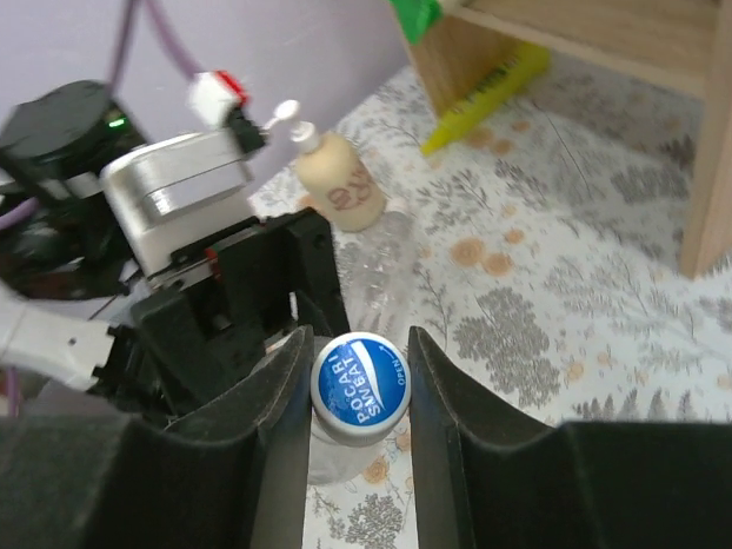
Can you tell if the surface at (119, 87) is more than 0.5m away from the camera?
1. No
2. Yes
2
How far away does the surface at (426, 325) sit from the point where this was shot?
1. 1.03m
2. 0.51m
3. 2.07m
2
how far past the surface at (541, 382) is the surface at (52, 405), depth-wise
1. 1.25m
2. 0.62m
3. 0.31m
3
If you stretched a string from the surface at (565, 114) straight to the surface at (119, 87), how long would it be?
1. 0.32m
2. 0.17m
3. 0.59m
3
depth from camera for the surface at (0, 211)
1. 0.04m
2. 0.08m
3. 0.15m
4. 0.29m
4
From where the camera is, is the surface at (636, 326) the more distant one compared to the surface at (565, 114)?
1. Yes
2. No
2
How long would a straight line from the surface at (52, 405) to the surface at (0, 211) be?
1. 0.41m
2. 0.82m
3. 0.58m
4. 1.17m
3
